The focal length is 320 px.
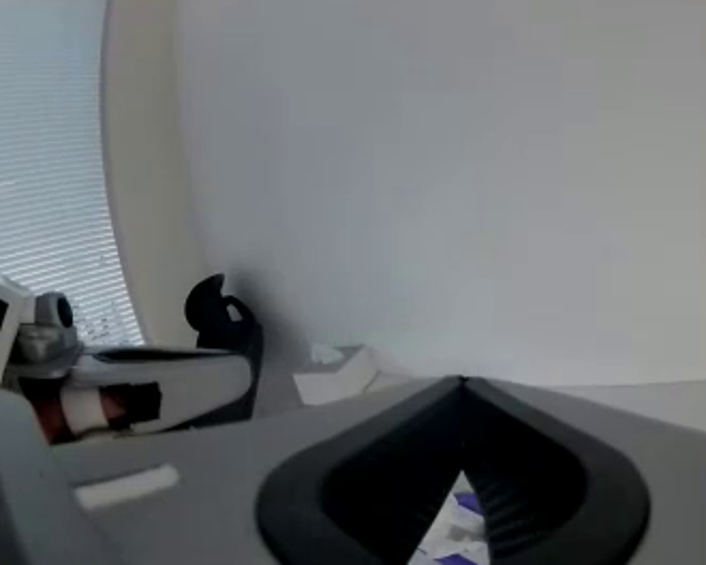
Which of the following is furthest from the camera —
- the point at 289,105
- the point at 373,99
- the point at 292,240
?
the point at 292,240

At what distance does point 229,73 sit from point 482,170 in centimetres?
78.0

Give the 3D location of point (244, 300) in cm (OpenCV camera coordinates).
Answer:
(-33.5, 6.0, 105.3)

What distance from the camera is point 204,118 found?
0.963 m

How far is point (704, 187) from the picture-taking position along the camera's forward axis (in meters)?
0.195

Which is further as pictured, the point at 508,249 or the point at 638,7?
the point at 508,249

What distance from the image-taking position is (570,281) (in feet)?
1.141

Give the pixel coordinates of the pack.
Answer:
(456,523)

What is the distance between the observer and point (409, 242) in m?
0.519

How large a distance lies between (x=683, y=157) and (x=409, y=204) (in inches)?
15.18

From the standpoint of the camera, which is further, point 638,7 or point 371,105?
point 371,105

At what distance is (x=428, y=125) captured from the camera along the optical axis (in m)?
0.422

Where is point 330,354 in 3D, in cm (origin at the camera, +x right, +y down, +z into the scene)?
(-4.6, 13.9, 65.7)

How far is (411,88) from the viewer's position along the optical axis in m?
0.423

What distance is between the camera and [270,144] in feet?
2.372

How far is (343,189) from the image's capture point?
59.2cm

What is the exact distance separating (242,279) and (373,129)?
0.674 meters

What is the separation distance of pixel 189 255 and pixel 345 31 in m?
0.990
